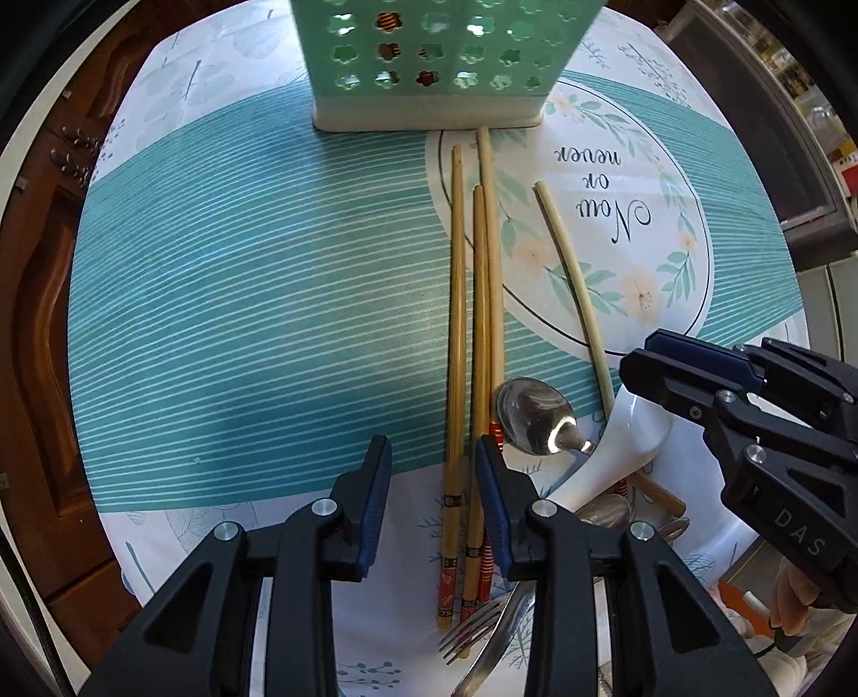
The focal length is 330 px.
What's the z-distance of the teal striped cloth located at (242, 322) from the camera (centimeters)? Approximately 12.7 cm.
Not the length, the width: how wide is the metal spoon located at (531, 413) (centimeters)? Approximately 3.0 cm.
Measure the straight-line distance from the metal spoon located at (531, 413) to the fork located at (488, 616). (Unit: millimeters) Approximately 104 mm.
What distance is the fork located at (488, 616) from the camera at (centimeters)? Approximately 12.4 cm.
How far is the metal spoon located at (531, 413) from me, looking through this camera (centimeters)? Approximately 12.4 cm.
